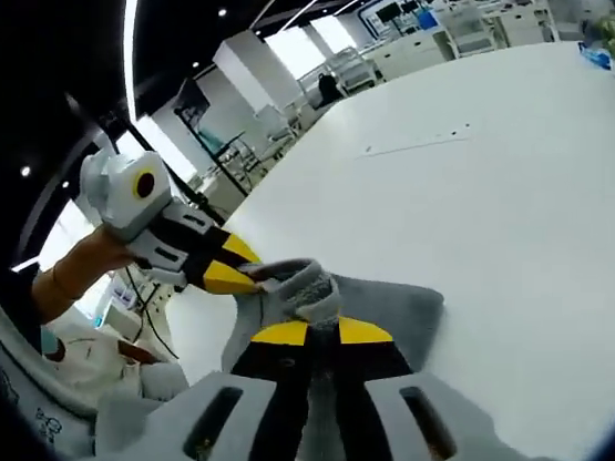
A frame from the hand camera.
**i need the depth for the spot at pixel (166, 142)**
It's roughly 156.2 inches from the lens.

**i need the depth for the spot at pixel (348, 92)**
It's roughly 94.6 inches from the lens.

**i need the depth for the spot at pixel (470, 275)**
It's roughly 7.1 inches from the lens.

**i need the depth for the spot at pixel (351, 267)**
It's roughly 11.6 inches from the lens.

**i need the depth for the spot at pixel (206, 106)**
It's roughly 61.4 inches from the lens.

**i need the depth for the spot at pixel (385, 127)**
It's roughly 20.3 inches from the lens.

